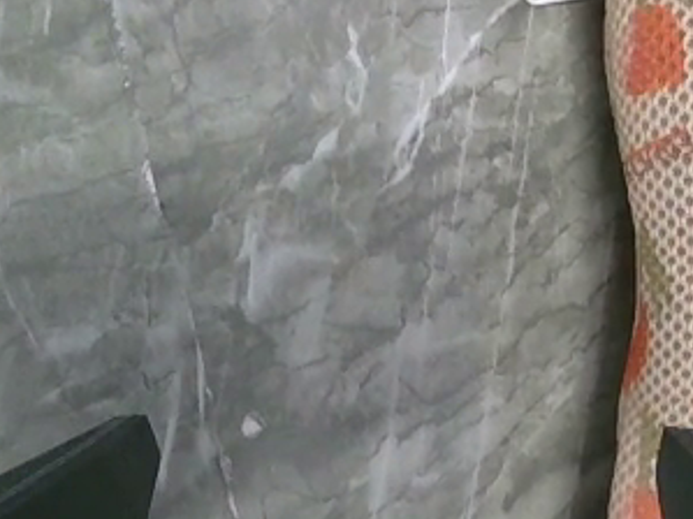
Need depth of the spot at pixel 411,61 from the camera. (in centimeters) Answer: 22.1 cm.
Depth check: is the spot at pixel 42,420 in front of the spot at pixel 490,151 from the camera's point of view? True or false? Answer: True.
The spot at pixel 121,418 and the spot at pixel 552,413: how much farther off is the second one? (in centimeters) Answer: 9.9 cm.
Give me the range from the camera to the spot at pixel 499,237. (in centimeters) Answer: 23.4 cm.
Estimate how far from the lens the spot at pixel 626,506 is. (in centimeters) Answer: 21.5 cm.
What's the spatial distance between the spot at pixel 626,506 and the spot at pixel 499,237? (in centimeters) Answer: 7.5 cm.
